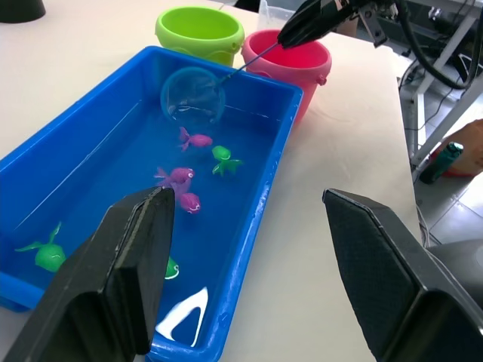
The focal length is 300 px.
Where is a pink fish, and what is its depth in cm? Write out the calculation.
Position in the image: (197, 139)
Edges: (179, 139), (211, 139)
Span in pixels = 211 − 179 = 32 px
Actual span ≈ 4.0 cm
Distance = focal length × actual span / span in pixels = 300 × 4.0 / 32 = 37.5 cm
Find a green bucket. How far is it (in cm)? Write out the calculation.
Position in the image: (200, 32)
Edges: (158, 19), (242, 43)
Span in pixels = √((242 − 158)² + (43 − 19)²) = 87 px
Actual span ≈ 11.9 cm
Distance = focal length × actual span / span in pixels = 300 × 11.9 / 87 = 41.0 cm
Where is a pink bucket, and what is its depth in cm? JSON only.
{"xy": [277, 65], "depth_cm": 34.8}
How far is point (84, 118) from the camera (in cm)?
28.1
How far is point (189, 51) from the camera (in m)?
0.373
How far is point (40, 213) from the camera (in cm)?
25.4
